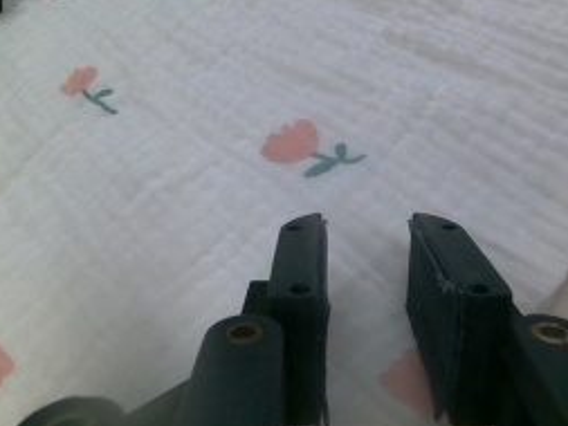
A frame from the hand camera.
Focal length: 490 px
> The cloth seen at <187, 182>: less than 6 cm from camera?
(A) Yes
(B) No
(B)
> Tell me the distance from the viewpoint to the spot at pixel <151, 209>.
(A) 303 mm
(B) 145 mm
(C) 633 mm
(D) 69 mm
(B)
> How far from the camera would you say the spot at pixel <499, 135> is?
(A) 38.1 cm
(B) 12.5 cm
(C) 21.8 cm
(B)
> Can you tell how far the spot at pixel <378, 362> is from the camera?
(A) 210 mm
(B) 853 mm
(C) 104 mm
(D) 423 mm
(C)
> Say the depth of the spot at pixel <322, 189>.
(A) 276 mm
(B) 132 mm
(B)
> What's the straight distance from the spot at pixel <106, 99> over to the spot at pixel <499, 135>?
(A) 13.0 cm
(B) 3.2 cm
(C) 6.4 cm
(A)
